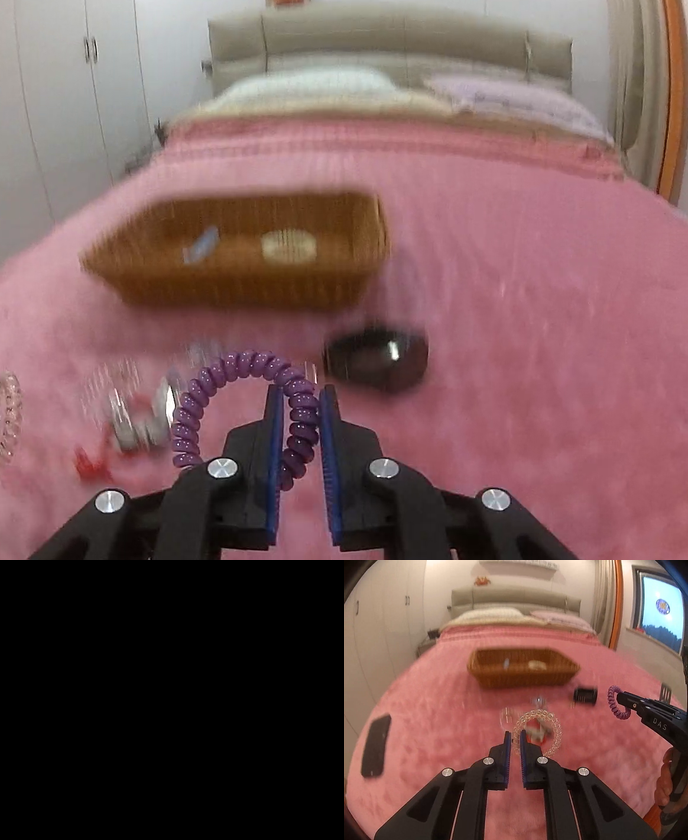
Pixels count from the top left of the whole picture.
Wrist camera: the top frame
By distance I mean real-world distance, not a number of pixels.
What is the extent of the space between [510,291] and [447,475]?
219 millimetres

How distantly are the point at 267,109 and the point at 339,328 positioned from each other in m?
1.078

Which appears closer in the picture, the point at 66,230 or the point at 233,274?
the point at 233,274

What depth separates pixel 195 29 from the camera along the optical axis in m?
1.566

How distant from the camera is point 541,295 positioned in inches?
13.21

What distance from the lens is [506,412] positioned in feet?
0.704

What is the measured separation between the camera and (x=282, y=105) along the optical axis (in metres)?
1.143

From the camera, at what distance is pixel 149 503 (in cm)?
5.8

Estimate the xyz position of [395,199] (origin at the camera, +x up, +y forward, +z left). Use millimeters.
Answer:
(129, 572, -84)

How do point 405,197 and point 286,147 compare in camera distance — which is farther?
point 286,147

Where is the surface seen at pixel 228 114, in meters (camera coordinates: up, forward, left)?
(0.583, 1.128, 0.380)

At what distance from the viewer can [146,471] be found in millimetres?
171

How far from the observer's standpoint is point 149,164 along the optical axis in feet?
3.176

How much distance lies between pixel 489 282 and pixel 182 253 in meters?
0.338

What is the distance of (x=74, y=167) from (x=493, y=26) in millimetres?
2107

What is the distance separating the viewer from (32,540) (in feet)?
0.359

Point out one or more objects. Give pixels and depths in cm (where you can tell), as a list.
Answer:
- black wristwatch (377, 358): 22.6 cm
- purple spiral hair tie (236, 371)

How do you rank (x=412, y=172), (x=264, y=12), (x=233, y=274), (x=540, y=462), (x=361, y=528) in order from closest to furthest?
1. (x=361, y=528)
2. (x=540, y=462)
3. (x=233, y=274)
4. (x=412, y=172)
5. (x=264, y=12)
